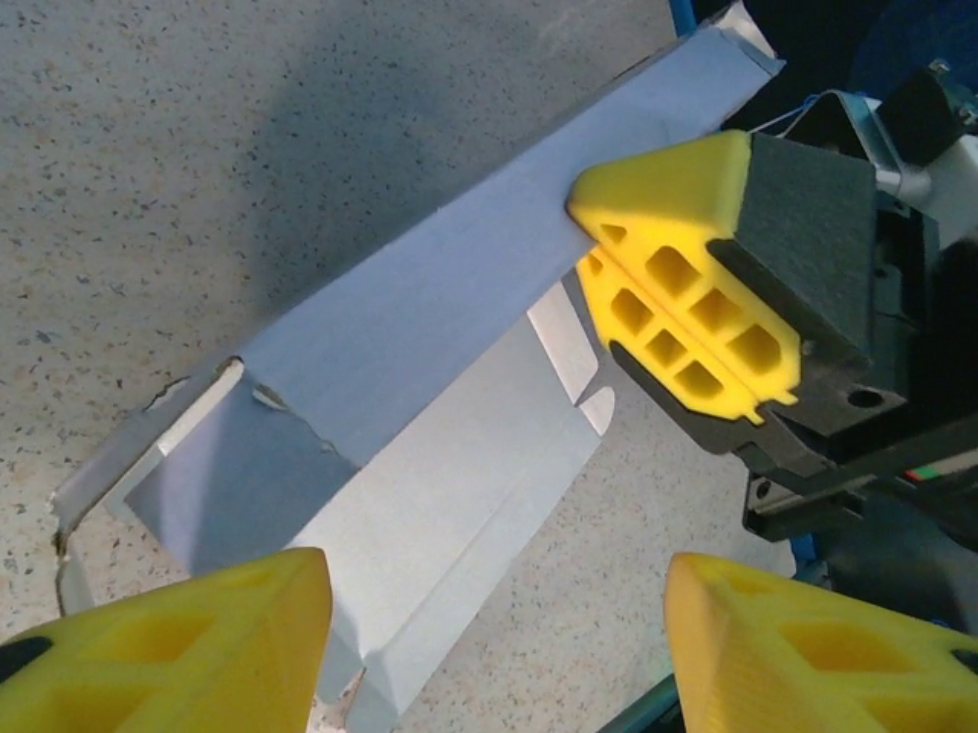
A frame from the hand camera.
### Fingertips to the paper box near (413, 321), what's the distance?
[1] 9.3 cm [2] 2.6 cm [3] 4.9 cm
3

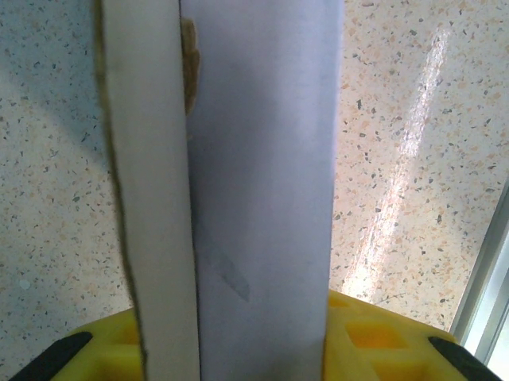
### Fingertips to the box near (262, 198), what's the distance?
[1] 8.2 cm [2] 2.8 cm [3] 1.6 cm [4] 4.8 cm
4

